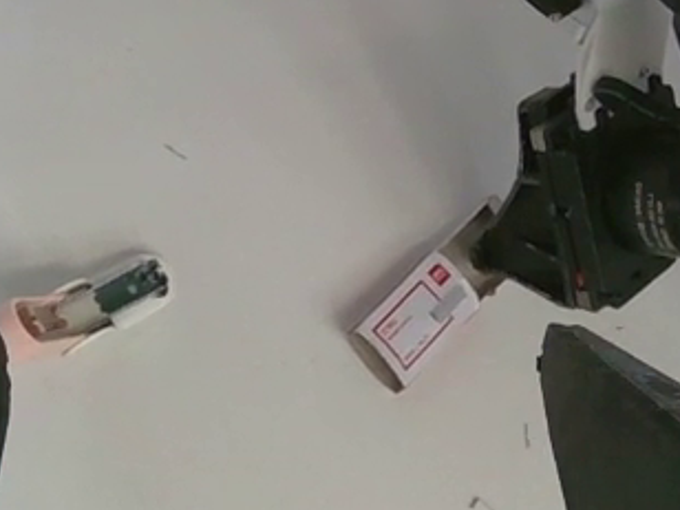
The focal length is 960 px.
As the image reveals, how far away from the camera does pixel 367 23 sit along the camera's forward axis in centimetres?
55.0

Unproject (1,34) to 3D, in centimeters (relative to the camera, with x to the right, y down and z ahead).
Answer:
(-16.8, -10.9, 46.0)

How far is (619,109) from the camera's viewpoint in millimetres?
402

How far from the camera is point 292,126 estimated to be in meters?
0.51

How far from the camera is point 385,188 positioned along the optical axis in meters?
0.52

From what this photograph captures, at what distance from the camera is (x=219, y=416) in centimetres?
44.0

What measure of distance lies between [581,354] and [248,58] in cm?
40.4

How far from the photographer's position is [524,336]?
0.52 metres

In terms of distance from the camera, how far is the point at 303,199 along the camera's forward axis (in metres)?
0.49

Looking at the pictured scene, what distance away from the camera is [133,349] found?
17.12 inches

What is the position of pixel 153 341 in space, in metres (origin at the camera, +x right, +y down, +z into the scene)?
(-0.087, 0.040, 0.440)

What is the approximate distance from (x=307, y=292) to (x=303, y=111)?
102 mm

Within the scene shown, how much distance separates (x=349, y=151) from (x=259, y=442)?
0.543 ft

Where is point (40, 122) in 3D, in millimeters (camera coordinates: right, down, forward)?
(-145, -64, 453)

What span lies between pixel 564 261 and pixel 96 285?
21.0 centimetres

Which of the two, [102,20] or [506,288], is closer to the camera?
[102,20]

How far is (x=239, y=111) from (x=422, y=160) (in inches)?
4.21

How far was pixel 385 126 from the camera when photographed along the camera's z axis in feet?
1.74

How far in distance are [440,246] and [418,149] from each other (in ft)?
0.19

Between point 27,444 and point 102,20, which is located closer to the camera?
point 27,444

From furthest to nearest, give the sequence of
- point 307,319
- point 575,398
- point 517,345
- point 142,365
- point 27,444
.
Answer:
1. point 517,345
2. point 307,319
3. point 142,365
4. point 27,444
5. point 575,398

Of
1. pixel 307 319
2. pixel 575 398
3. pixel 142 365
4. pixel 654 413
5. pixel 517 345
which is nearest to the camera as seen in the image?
pixel 654 413

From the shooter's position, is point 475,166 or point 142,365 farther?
point 475,166
